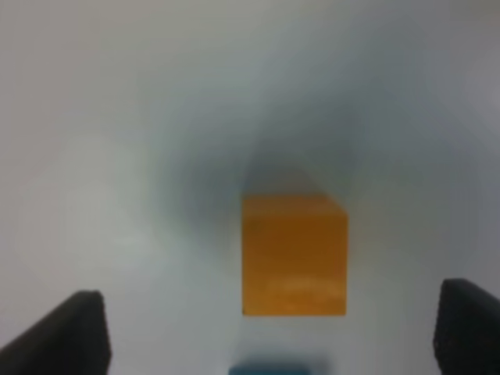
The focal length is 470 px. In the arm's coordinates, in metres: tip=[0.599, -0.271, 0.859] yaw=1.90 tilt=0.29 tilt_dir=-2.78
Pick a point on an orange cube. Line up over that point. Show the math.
Orange cube: at (294, 255)
Going straight down, the gripper lands at: (254, 248)
Gap right in the image ≈ 0.016 m
Gap up in the image ≈ -0.002 m
Image right, in the arm's axes = (cos(yaw), sin(yaw)) = (cos(1.90), sin(1.90)) = (-0.323, 0.946)
Image up, in the arm's axes = (-sin(yaw), cos(yaw)) = (-0.946, -0.323)
Move = gap right · image right + gap up · image up = 0.016 · (-0.323, 0.946) + (-0.002) · (-0.946, -0.323) = (-0.003, 0.016) m
New position = tip + move = (0.599, -0.271) + (-0.003, 0.016) = (0.596, -0.255) m
Length of the move = √((-0.003)² + 0.016²) = 0.016 m
Lined up before the move (within 0.02 m)? 0.016 < 0.02, so yes
